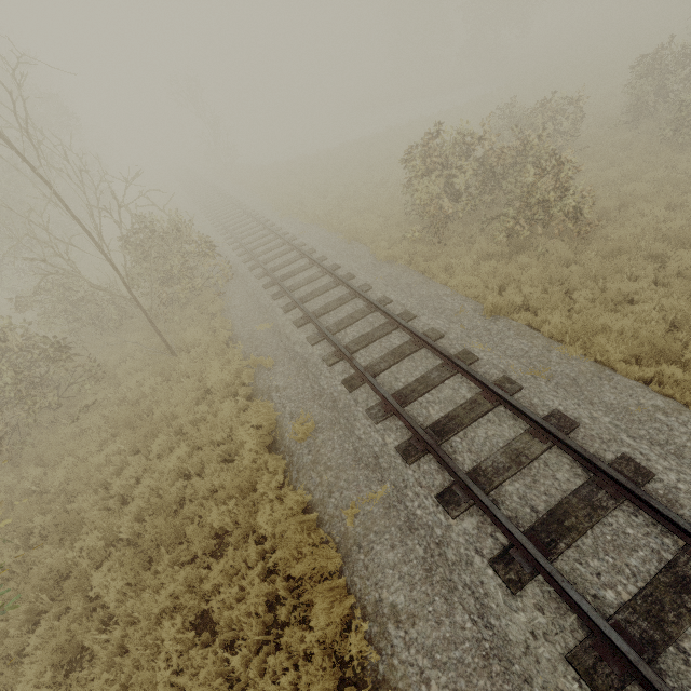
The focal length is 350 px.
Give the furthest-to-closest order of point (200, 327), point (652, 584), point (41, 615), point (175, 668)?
point (200, 327) → point (41, 615) → point (175, 668) → point (652, 584)

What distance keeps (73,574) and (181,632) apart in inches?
111

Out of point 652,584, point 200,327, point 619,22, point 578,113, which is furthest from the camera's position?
point 619,22

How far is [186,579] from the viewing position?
552 centimetres

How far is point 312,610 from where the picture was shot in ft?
15.0

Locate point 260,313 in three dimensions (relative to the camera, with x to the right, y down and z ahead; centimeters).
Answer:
(-271, -102, 1104)

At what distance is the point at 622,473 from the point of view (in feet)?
15.3

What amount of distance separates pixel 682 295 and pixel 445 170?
6.77 metres

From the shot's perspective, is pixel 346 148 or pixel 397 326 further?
pixel 346 148

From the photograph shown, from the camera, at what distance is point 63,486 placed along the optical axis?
793cm

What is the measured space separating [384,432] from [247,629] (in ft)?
11.4

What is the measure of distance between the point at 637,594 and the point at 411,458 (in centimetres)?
295

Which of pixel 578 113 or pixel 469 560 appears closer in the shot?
pixel 469 560

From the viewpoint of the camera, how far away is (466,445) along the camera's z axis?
5621 millimetres

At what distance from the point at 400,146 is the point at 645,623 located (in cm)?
2594

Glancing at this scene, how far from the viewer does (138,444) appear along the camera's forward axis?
8312 millimetres

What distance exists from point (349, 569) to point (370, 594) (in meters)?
0.46

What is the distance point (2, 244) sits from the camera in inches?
554

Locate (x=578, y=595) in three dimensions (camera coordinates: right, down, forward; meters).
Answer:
(2.51, 2.70, 3.73)

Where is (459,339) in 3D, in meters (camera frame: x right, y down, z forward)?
(2.48, -0.13, 7.53)

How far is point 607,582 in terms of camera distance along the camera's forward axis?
392 cm

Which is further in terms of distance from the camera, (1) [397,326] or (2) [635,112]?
(2) [635,112]
